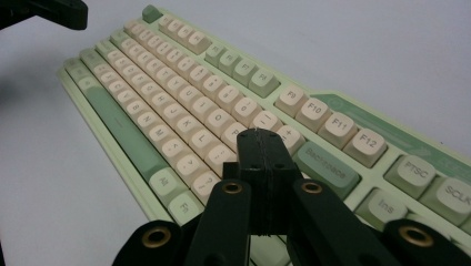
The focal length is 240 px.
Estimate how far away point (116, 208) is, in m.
0.177
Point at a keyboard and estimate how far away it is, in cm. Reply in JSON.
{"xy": [169, 91], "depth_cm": 20.4}
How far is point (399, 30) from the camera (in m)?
0.252
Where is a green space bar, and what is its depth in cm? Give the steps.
Position in the image: (142, 154)
Edge pixels: (114, 137), (134, 123)
Size in pixels = sqrt((134 - 114)^2 + (137 - 123)^2) = 24 px
Physical size: about 1.8 cm
Distance = focal length * physical size / size in pixels = 240 * 1.8 / 24 = 18.0 cm
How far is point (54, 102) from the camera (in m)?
0.261
